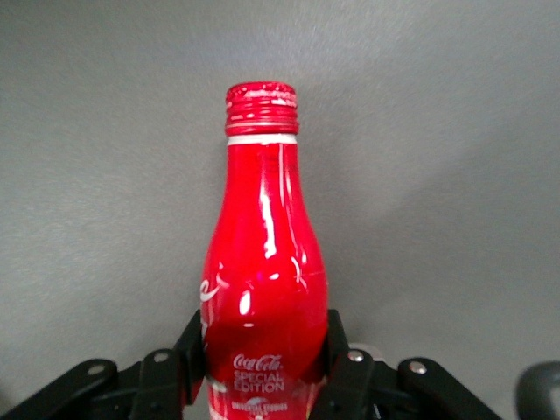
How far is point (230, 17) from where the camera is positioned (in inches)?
6.36

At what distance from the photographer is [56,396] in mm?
90

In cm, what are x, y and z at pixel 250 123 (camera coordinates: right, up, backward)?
(-1.1, 3.0, -11.6)

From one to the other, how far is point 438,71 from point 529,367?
172mm

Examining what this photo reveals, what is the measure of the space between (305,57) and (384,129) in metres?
0.053

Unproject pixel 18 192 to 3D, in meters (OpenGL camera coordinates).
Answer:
(-0.131, 0.009, -0.165)

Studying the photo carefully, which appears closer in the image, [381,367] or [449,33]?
[381,367]

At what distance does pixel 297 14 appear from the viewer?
0.163 meters

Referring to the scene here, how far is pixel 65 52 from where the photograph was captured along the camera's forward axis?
0.523ft

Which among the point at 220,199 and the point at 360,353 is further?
the point at 220,199

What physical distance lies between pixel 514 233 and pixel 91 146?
224 mm

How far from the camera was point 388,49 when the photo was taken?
16.7cm

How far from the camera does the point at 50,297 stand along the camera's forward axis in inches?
6.75

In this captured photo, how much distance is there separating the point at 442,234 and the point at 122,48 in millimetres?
186

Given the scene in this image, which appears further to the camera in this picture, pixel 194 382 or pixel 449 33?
pixel 449 33

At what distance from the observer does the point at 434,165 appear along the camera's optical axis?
174 mm

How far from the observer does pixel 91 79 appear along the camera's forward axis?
0.161 metres

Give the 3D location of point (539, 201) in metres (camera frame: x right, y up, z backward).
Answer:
(0.137, 0.005, -0.179)

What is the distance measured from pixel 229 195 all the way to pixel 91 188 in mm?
88

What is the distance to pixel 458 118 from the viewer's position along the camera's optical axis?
17.2 centimetres

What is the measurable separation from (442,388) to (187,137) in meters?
0.145
